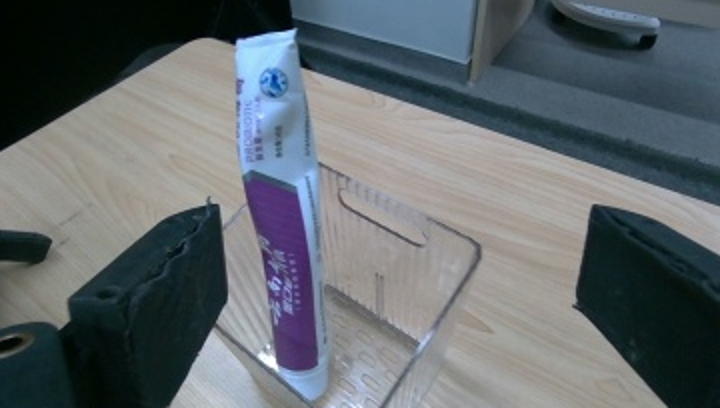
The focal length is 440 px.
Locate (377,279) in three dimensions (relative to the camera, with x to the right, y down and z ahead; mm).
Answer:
(10, 44, 257)

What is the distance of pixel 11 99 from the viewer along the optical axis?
1.264 meters

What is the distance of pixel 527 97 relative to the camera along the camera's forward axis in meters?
1.373

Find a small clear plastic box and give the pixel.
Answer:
(413, 259)

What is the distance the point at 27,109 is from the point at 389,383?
1.518 meters

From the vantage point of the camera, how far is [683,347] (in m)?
0.068

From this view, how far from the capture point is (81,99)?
56.29 inches

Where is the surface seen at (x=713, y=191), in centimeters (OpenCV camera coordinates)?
(89.0, -3.3, 107.6)

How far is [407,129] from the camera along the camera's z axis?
1.380 ft

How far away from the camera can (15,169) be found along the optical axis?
421mm

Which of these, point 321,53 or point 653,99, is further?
point 321,53

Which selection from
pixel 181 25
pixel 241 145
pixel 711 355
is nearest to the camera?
pixel 711 355

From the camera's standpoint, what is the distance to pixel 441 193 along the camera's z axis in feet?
1.188

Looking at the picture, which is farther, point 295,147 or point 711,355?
point 295,147

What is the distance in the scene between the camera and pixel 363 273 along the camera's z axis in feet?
0.863

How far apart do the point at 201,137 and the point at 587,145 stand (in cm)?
112.7

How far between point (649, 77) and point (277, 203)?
1.593 m

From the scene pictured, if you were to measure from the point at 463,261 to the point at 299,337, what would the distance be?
0.096 metres
